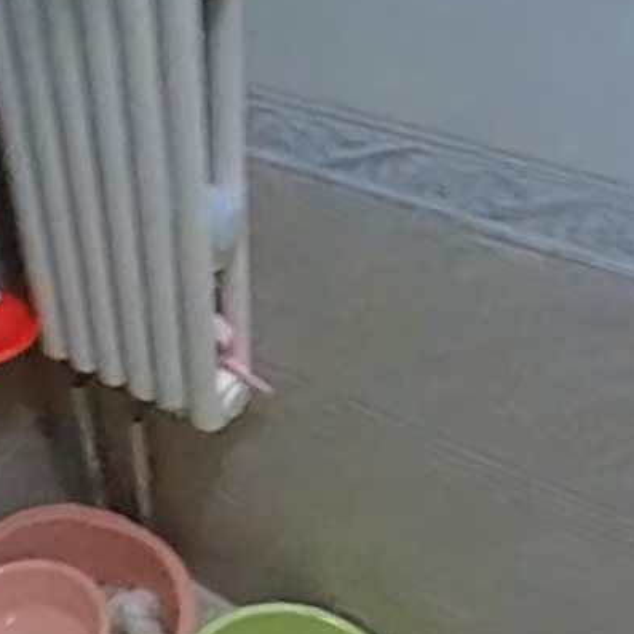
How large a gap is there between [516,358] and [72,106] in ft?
1.902

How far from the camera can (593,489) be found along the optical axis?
0.988 m

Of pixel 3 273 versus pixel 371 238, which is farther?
pixel 3 273

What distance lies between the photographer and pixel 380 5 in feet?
2.838

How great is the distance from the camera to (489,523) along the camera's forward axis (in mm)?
1108

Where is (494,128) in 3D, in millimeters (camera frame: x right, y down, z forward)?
(132, -141, 747)

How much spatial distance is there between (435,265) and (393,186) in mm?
98

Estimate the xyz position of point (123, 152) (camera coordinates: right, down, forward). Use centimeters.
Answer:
(-22.3, -18.9, 111.0)

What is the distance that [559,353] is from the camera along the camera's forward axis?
2.996 ft

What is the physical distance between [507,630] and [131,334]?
1.991ft

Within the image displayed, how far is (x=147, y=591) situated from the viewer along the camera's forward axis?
4.621 feet

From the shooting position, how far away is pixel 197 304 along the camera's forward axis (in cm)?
110.8

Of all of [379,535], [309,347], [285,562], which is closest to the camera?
[309,347]

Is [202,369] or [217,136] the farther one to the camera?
[202,369]

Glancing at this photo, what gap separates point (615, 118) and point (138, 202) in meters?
0.625

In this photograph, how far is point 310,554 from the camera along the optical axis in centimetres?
131.5

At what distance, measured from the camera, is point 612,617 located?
1.090 m

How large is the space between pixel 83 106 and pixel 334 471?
0.527 meters

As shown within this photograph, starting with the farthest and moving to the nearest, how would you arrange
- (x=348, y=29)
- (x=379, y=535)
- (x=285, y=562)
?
(x=285, y=562) > (x=379, y=535) > (x=348, y=29)

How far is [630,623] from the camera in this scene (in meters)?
1.082

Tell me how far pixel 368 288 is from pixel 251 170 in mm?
167

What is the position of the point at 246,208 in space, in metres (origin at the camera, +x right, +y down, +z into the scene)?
(-0.072, -0.110, 0.983)
